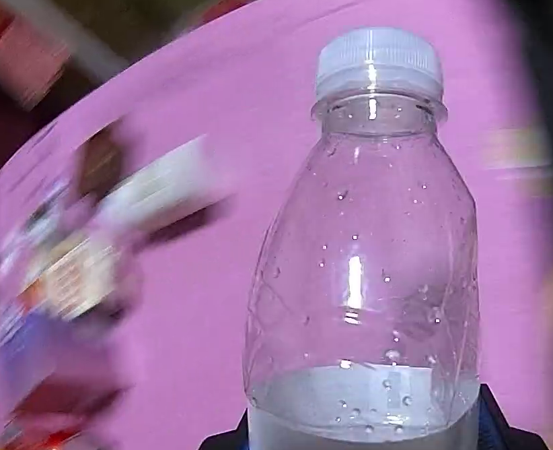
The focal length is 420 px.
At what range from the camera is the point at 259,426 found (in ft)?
0.261

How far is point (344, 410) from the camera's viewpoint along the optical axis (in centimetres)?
7.0

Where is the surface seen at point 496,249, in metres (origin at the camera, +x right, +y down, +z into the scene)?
(0.114, 0.010, 0.196)

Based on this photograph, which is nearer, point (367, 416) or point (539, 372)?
point (367, 416)

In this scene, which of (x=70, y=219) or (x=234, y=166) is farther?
(x=70, y=219)

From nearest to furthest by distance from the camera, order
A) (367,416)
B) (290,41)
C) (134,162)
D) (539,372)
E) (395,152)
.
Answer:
(367,416)
(395,152)
(539,372)
(290,41)
(134,162)

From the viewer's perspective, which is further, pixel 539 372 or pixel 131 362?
pixel 131 362

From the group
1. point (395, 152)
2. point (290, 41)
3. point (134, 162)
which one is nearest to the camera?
point (395, 152)

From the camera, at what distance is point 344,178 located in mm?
92

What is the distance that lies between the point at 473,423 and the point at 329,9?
1.037ft

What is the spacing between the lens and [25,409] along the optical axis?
0.250 m

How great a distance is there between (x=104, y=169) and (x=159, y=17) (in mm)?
1742

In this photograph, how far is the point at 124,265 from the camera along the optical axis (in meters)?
0.318

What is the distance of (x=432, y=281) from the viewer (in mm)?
79

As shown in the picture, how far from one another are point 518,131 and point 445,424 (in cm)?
20.5

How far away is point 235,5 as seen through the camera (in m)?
1.399

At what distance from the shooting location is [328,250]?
8.5 cm

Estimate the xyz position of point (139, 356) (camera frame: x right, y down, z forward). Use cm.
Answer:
(-10.7, 9.3, 29.1)

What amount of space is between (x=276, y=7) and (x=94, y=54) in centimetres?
120.0

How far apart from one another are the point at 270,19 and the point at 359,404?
33.6cm

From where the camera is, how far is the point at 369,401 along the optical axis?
70 millimetres

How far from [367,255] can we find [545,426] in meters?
0.159

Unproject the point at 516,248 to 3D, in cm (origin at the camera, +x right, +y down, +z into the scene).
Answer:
(12.4, 0.9, 19.1)
